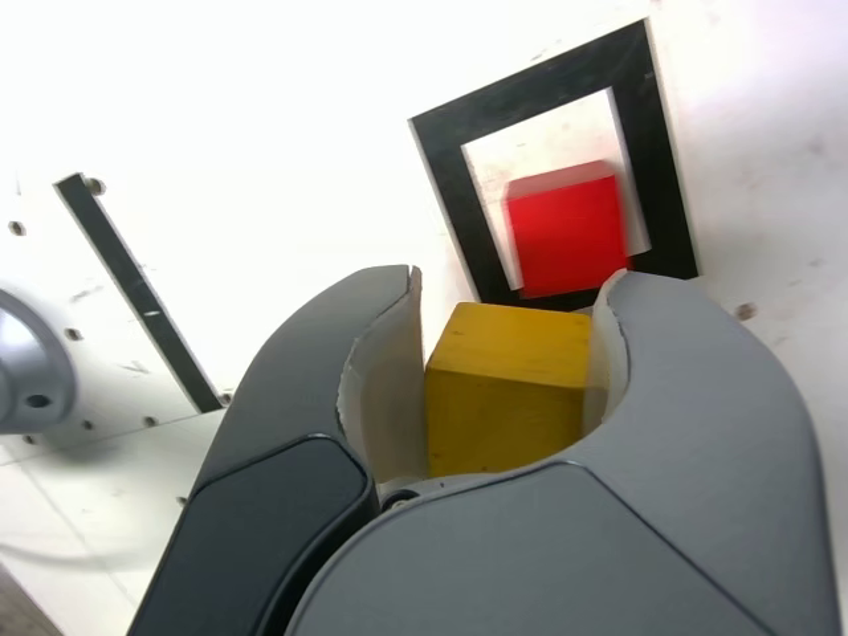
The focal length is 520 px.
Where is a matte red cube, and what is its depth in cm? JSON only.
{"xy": [566, 219], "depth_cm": 18.4}
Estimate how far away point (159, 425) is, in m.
0.33
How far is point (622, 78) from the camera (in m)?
0.20
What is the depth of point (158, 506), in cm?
36.4
